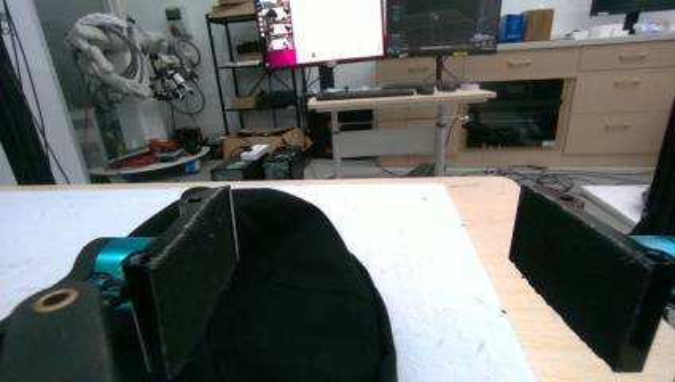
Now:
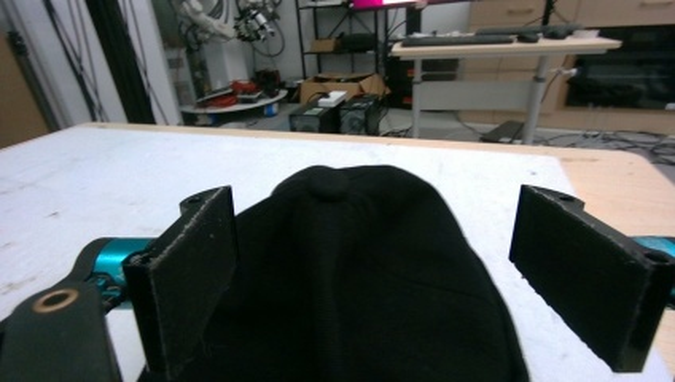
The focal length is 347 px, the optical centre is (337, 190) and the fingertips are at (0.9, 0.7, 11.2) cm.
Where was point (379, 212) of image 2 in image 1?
[260, 228]
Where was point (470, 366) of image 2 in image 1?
[343, 353]
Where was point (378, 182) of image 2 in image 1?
[253, 200]
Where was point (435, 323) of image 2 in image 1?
[312, 320]
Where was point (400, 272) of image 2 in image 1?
[281, 280]
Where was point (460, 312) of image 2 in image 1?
[335, 307]
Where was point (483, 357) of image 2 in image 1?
[355, 343]
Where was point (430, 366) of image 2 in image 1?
[307, 358]
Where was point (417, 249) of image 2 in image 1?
[298, 258]
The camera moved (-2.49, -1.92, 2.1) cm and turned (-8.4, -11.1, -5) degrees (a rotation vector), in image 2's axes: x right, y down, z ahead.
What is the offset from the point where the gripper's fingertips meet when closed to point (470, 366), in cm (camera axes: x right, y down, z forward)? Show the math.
Same point in image 1: (343, 353)
Lens distortion: small
With the camera's turn undone = (343, 353) rotated by (8.4, 11.1, 5) degrees = (397, 300)
Parallax in x = 397 - 470 = -73 px
Pixels from centre = 397 - 337 = 60 px
Depth = (focal length × move right - pixels from centre × move ahead) / parallax = (347 × (-2.49) - 60 × 2.1) / (-73) = (-864.03 - 126) / (-73) = -990.03 / (-73) = 13.6 cm
Right of the camera = (x - centre x) × depth / focal length = (470 - 337) × 13.6 / 347 = 5.2 cm
Down from the camera = (y - centre y) × depth / focal length = (366 - 190) × 13.6 / 347 = 6.9 cm
Offset = (right, down, depth) - fingertips = (5.2, 6.9, 13.6) - (0.9, 0.7, 11.2) = (4.3, 6.2, 2.4) cm
Would closing now pinch that exact spot? no
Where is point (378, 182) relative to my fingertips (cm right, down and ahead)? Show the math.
Same point in image 1: (253, 200)
Lens distortion: small
With the camera's turn undone = (253, 200) rotated by (8.4, 11.1, 5) degrees = (323, 145)
Parallax in x = 323 - 378 = -55 px
Pixels from centre = 323 - 337 = -14 px
Depth = (focal length × move right - pixels from centre × move ahead) / parallax = (347 × (-2.49) - (-14) × 2.1) / (-55) = (-864.03 - (-29.4)) / (-55) = -834.63 / (-55) = 15.2 cm
Right of the camera = (x - centre x) × depth / focal length = (378 - 337) × 15.2 / 347 = 1.8 cm
Down from the camera = (y - centre y) × depth / focal length = (182 - 190) × 15.2 / 347 = -0.4 cm
Offset = (right, down, depth) - fingertips = (1.8, -0.4, 15.2) - (0.9, 0.7, 11.2) = (0.9, -1.1, 4.0) cm
Would closing now pinch that exact spot? no
